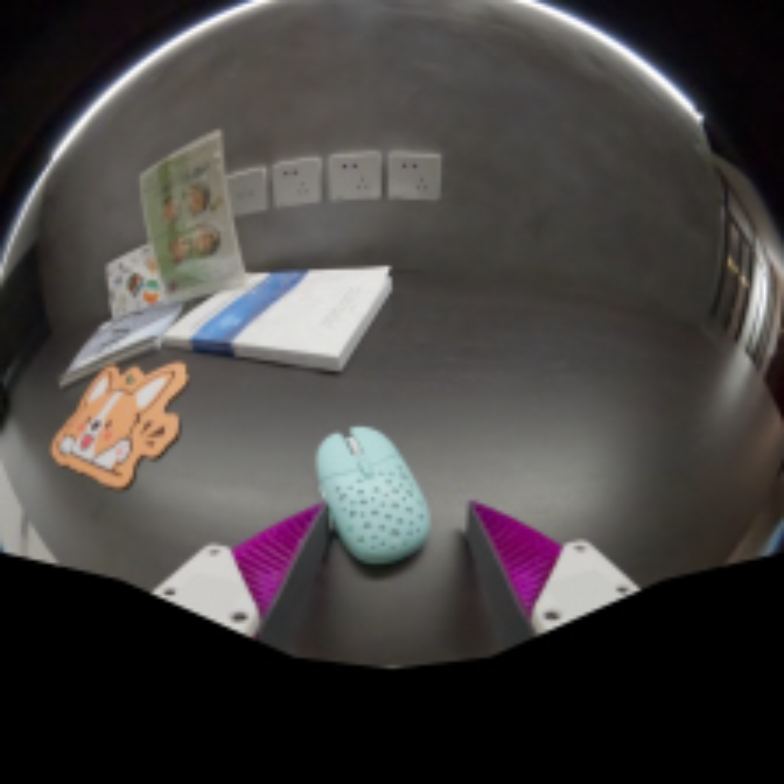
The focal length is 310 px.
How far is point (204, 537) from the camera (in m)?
0.171
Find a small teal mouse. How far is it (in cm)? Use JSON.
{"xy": [379, 509], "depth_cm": 15.6}
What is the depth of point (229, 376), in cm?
31.4
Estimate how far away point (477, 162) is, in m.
0.401
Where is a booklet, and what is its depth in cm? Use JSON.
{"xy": [316, 320], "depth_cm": 35.8}
